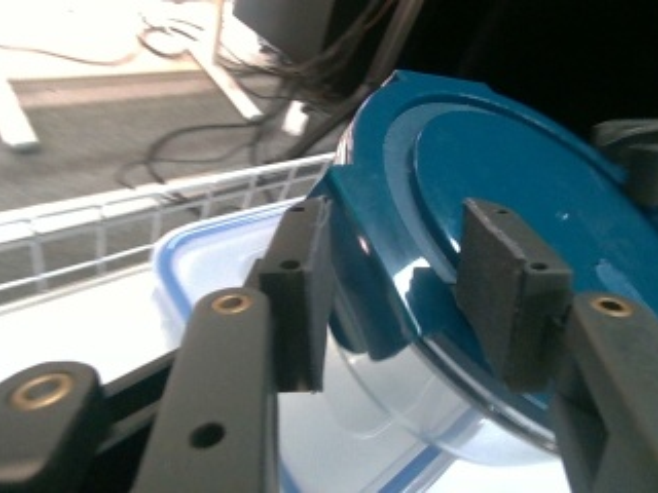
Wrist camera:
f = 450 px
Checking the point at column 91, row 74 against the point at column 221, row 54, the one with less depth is the point at column 91, row 74.
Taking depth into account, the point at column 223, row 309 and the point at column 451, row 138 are 13.2 cm apart.
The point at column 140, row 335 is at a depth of 21.9 cm.
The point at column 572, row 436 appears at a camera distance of 7.2 cm.
